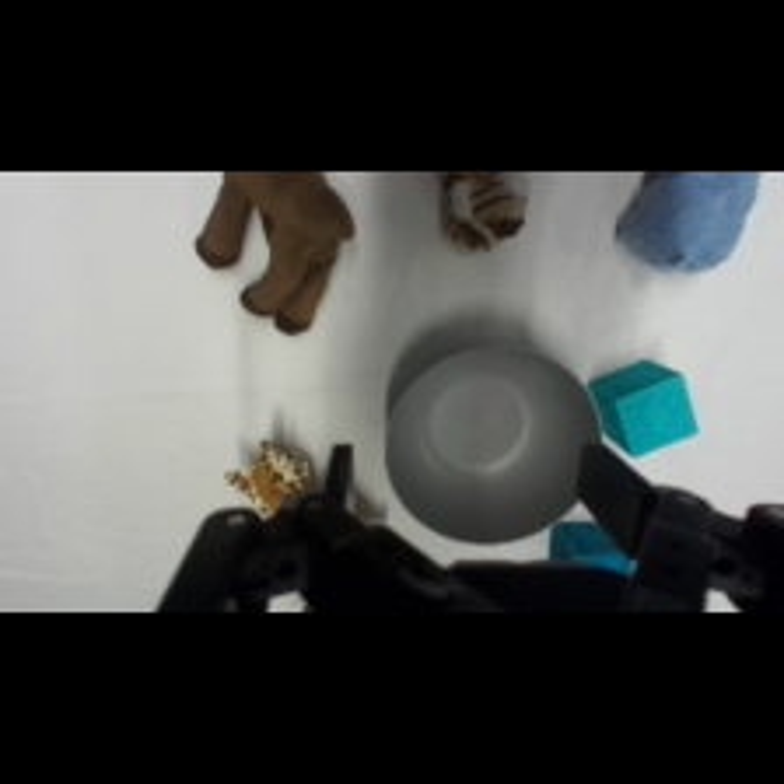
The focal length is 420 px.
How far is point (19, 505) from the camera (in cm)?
42.8
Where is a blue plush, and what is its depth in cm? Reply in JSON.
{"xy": [691, 215], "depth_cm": 29.2}
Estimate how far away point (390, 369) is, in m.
0.385
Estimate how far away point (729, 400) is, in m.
0.391
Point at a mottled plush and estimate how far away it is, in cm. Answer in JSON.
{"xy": [484, 204], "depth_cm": 29.8}
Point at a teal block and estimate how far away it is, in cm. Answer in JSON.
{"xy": [645, 407], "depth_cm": 34.3}
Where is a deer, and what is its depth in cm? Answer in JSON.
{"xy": [281, 243], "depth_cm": 29.4}
